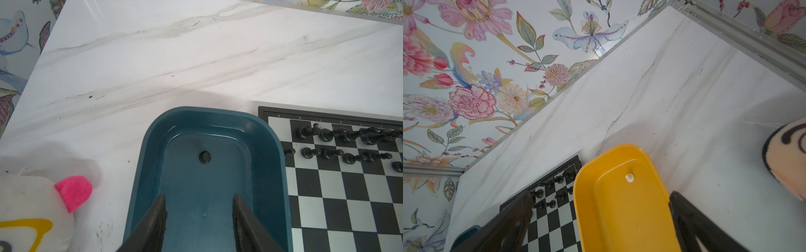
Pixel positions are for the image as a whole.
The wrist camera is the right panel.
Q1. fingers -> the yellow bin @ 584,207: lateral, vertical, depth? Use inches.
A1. 1.1 inches left, 7.0 inches down and 4.3 inches forward

